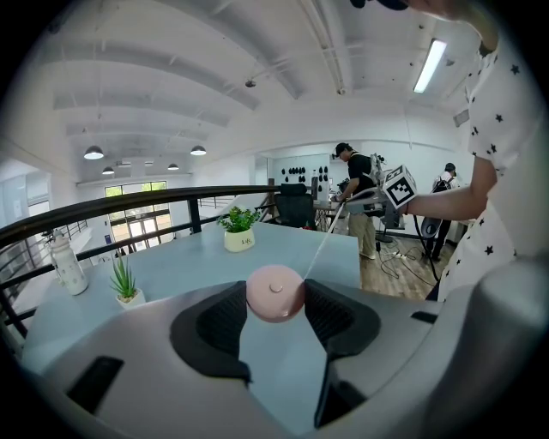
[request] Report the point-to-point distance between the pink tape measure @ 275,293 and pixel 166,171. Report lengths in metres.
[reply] 7.08m
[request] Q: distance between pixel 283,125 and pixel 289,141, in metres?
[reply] 0.55m
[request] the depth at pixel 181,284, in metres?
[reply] 0.29m
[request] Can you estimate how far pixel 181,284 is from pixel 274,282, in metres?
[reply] 0.34m
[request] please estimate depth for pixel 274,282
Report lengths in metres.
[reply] 0.10m
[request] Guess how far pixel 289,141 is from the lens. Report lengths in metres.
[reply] 3.30m
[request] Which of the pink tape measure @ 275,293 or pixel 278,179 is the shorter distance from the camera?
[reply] the pink tape measure @ 275,293
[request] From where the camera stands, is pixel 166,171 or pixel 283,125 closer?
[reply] pixel 283,125
